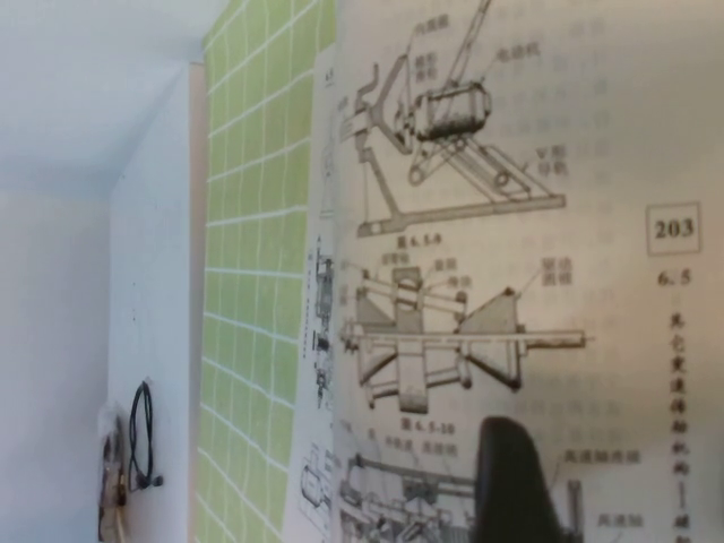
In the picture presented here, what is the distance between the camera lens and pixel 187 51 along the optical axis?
0.580 meters

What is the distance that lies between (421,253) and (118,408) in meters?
0.969

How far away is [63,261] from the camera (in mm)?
1137

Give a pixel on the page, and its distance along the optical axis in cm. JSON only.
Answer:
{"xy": [509, 226], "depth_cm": 16.6}

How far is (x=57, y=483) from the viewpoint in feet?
3.743

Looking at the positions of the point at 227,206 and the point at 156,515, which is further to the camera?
the point at 156,515

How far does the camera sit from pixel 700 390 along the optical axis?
141 millimetres

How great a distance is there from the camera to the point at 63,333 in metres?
1.137

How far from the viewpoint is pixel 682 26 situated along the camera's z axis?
0.147m

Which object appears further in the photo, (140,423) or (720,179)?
(140,423)

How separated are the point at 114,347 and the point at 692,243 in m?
1.064

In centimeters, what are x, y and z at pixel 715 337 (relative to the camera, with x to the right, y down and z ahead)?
(7.2, 1.0, 14.0)

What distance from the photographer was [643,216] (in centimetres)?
14.9

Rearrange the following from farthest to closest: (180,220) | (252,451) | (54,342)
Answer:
1. (54,342)
2. (180,220)
3. (252,451)

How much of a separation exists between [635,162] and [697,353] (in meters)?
0.043

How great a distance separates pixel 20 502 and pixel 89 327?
0.974 ft

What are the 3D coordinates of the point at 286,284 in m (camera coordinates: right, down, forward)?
(-0.042, -0.001, 0.398)

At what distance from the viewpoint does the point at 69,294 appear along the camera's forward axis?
1.142 meters
